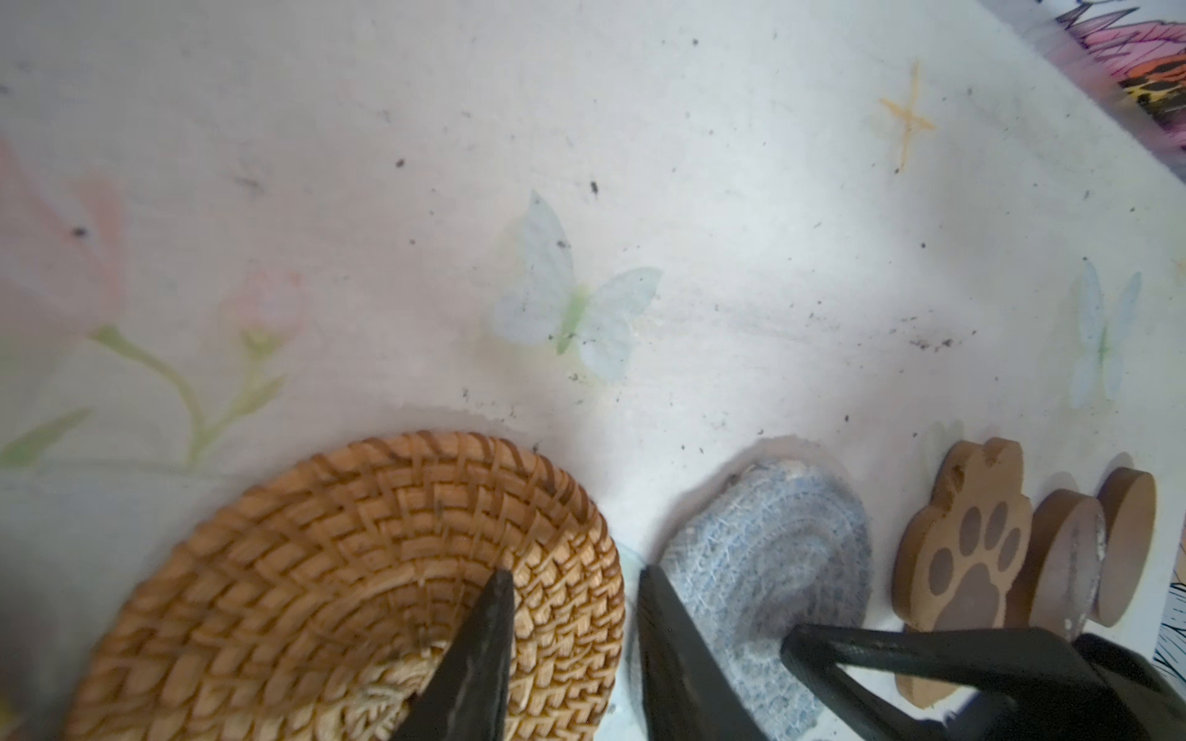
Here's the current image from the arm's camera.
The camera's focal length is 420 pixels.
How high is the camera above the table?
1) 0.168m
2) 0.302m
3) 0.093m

3

